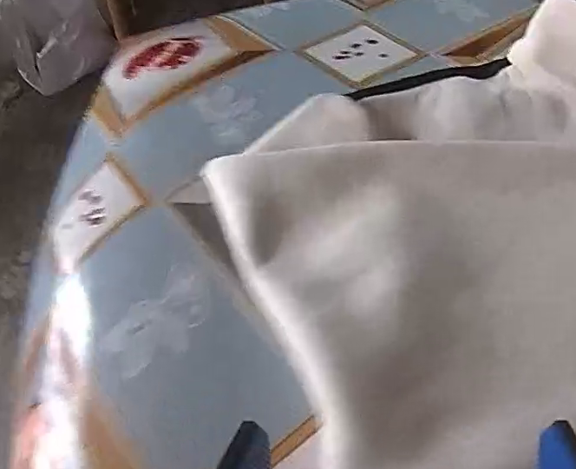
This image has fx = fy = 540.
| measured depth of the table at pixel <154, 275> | 24.3 cm |
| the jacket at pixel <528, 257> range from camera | 20.5 cm |
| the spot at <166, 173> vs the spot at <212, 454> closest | the spot at <212, 454> |
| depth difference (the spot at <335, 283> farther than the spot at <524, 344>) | 2.8 cm |
